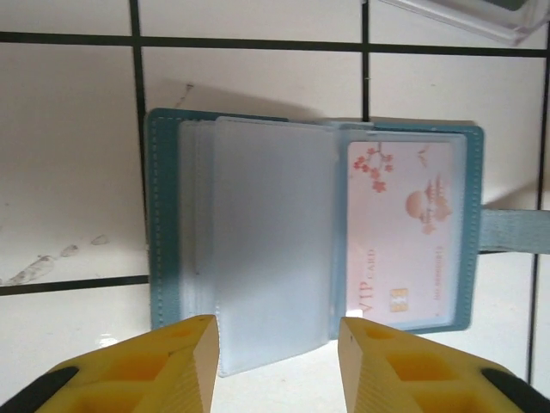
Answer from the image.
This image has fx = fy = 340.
The spot at pixel <210, 373> is less than 0.04 meters from camera, true?
Answer: nope
How far back from the lens is the VIP card at pixel <400, 232>? [m] No need to be exact. Tell me briefly.
Answer: 0.16 meters, roughly.
What's the camera's distance to the spot at pixel <48, 243>? [m] No need to be exact. Tell me briefly.
Answer: Roughly 0.14 meters.
distance from camera to the spot at pixel <178, 173>? [m] No need to be exact. Tell me briefly.
Answer: Maybe 0.14 meters.
Of the two, the spot at pixel <209, 243> and the spot at pixel <336, 200>, which one is farther back? Tell me briefly.
Answer: The spot at pixel <336, 200>.
Could you estimate how far the spot at pixel <157, 108> is from the camera? [m] No need to be exact. Tell me briefly.
Answer: Approximately 0.14 meters.
Depth estimate for the spot at pixel <136, 292>, please. [m] No need to be exact. Tell me briefly.
Answer: 0.15 meters or so.
I need the actual distance from the spot at pixel <210, 373> to the VIP card at pixel <400, 232>, not the on-screen one. [m] No need to be exact. Tell me briefly.
Answer: Somewhere around 0.11 meters.
